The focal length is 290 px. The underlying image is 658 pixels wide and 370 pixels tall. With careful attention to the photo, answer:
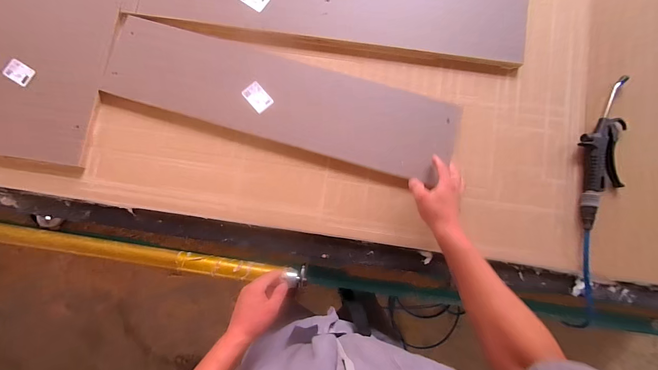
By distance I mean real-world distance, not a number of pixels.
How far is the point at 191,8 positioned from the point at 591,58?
3.206ft

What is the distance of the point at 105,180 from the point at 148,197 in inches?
4.02

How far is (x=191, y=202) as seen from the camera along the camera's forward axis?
24.50 inches

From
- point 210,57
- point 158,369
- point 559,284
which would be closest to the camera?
point 559,284

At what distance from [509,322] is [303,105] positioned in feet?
1.879

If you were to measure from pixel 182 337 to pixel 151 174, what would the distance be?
4.147ft

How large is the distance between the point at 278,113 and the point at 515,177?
21.72 inches

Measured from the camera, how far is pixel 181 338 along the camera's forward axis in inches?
59.38

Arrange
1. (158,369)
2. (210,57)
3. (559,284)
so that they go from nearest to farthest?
(559,284), (210,57), (158,369)

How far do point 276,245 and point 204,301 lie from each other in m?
1.150

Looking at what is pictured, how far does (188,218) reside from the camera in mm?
623

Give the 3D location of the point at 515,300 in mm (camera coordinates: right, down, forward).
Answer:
(263, 164, 409)

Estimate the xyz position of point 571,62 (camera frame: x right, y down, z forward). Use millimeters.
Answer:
(534, -271, 638)

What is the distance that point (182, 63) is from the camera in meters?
0.675

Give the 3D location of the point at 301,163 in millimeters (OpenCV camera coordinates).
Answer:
(-59, -45, 617)

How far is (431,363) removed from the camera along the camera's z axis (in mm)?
342

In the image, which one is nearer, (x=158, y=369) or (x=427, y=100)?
(x=427, y=100)

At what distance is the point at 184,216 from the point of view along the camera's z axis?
2.042 ft

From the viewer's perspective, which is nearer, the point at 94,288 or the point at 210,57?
the point at 210,57

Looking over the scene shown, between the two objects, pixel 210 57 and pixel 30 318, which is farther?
pixel 30 318

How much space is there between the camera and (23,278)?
4.837ft

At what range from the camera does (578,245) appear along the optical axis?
0.573m

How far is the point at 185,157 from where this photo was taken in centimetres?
62.5
